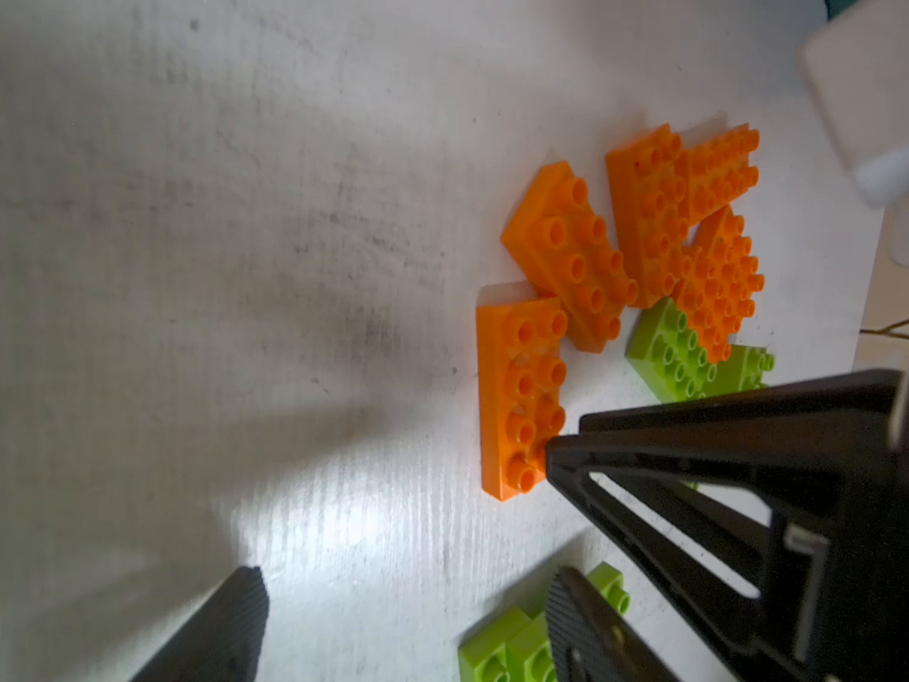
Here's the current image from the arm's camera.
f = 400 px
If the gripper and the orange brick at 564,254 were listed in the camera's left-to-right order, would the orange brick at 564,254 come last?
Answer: Yes
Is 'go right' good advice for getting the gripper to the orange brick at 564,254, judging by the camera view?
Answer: Yes
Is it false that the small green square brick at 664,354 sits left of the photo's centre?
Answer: Yes
